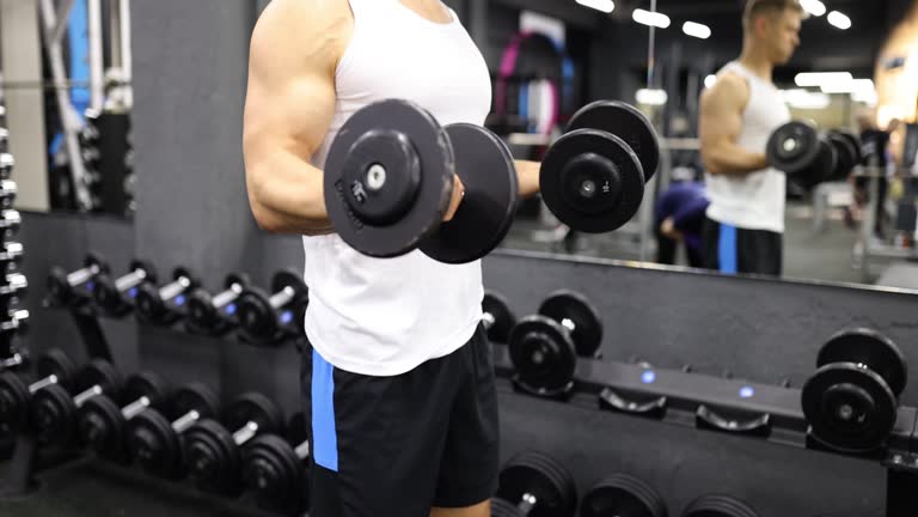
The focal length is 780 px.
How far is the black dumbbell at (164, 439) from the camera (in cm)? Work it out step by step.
Edge pixels: (193, 384), (147, 472)
Real size ≈ 29.9 cm
Apparent size = sqrt((193 - 147)^2 + (472 - 384)^2) = 99 px
Distance from the camera = focal length * real size / apparent size = 780 * 29.9 / 99 = 235.6 cm
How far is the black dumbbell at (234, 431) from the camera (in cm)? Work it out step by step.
Edge pixels: (258, 393), (197, 485)
Real size ≈ 31.9 cm
Apparent size = sqrt((258 - 197)^2 + (485 - 393)^2) = 110 px
Distance from the camera = focal length * real size / apparent size = 780 * 31.9 / 110 = 226.2 cm
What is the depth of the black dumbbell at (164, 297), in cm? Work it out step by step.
Edge pixels: (139, 313), (198, 282)
Real size ≈ 21.4 cm
Apparent size = sqrt((198 - 139)^2 + (313 - 282)^2) = 67 px
Distance from the camera = focal length * real size / apparent size = 780 * 21.4 / 67 = 249.1 cm
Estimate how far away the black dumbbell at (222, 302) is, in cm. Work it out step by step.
Edge pixels: (229, 274), (229, 332)
Real size ≈ 17.7 cm
Apparent size = 332 - 274 = 58 px
Distance from the camera = focal length * real size / apparent size = 780 * 17.7 / 58 = 238.0 cm
